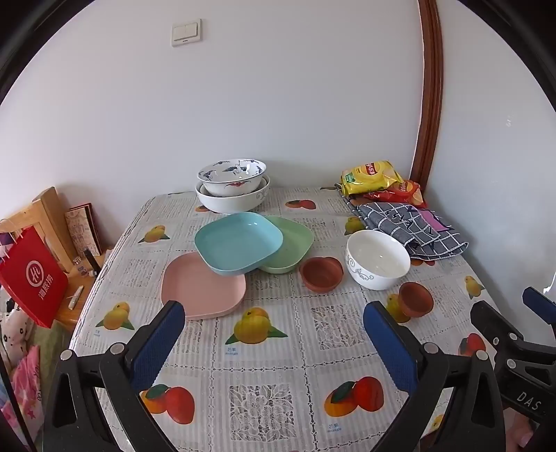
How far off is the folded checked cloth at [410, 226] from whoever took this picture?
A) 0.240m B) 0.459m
B
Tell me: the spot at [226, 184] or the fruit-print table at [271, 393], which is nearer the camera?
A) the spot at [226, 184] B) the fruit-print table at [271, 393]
B
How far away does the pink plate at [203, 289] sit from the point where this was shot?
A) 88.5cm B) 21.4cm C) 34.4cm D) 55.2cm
C
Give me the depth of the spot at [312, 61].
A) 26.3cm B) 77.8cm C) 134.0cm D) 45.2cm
D
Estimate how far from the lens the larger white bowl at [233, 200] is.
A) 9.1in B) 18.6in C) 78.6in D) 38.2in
B
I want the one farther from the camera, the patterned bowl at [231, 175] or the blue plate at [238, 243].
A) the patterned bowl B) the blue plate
A
